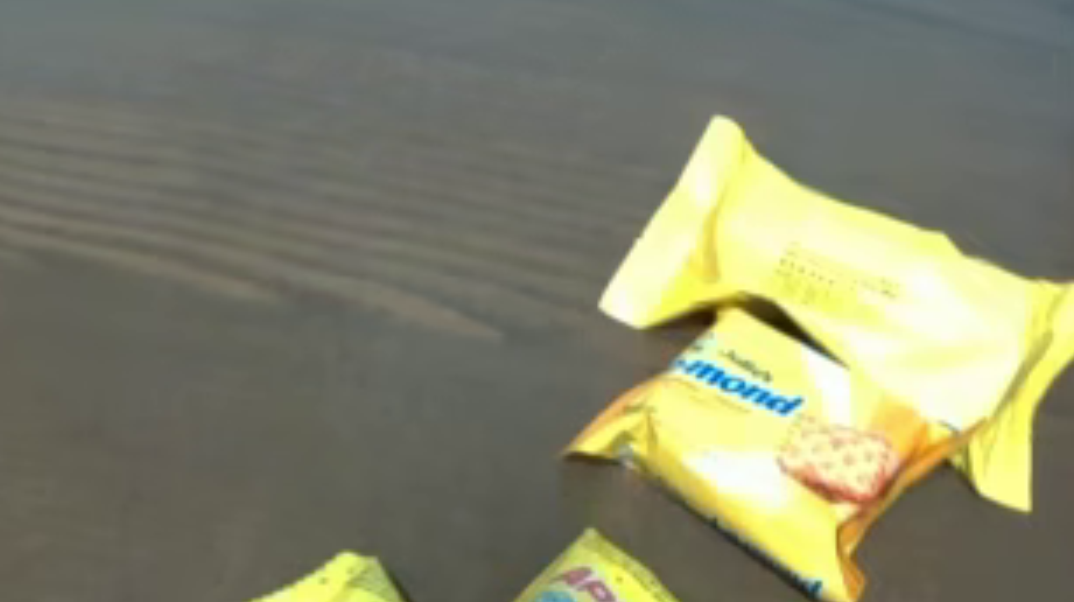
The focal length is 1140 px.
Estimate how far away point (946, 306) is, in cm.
28.0
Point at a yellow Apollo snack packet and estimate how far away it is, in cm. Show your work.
Position in the image: (953, 330)
Opposite edges: (661, 206), (1043, 390)
Size in pixels = sqrt((1043 - 661)^2 + (390 - 206)^2) = 424 px
Real size ≈ 10.8 cm
Distance from the camera = focal length * real size / size in pixels = 1140 * 10.8 / 424 = 29.0 cm
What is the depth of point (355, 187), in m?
0.360
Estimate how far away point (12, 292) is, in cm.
32.2
